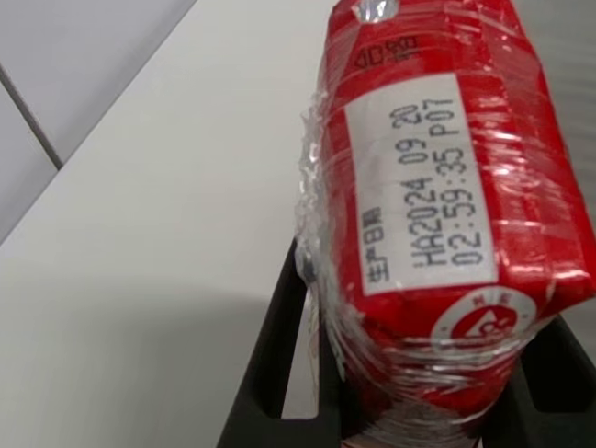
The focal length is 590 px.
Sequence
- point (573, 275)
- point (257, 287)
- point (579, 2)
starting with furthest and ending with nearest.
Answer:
point (579, 2) → point (257, 287) → point (573, 275)

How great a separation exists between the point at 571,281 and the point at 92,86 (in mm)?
253

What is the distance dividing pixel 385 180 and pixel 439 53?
0.02 meters

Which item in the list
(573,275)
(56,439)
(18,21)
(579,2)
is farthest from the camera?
(579,2)

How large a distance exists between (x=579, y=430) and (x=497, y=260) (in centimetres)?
3.0

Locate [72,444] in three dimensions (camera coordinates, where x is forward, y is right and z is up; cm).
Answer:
(18.0, -6.7, -6.6)

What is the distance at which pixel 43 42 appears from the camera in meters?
0.24

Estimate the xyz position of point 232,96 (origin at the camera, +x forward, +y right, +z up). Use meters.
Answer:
(0.276, -0.028, 0.057)

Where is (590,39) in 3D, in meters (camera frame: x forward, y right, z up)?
(0.260, 0.133, 0.084)

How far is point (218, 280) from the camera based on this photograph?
0.21 metres

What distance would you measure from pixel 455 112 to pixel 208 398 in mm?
139

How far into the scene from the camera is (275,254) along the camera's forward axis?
21.3 centimetres

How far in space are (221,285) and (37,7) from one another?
12.8 centimetres

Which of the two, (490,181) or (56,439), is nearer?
(490,181)

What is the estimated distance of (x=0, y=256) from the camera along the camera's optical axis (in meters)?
0.24

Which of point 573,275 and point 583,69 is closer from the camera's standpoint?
point 573,275

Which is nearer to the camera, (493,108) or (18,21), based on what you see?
(493,108)

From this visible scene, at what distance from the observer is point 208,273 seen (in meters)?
0.21

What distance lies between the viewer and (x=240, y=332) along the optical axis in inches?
7.67

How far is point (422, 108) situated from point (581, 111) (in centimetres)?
19.3

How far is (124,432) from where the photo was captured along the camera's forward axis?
18.0 centimetres

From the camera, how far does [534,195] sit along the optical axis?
0.205ft

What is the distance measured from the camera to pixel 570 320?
0.17 meters
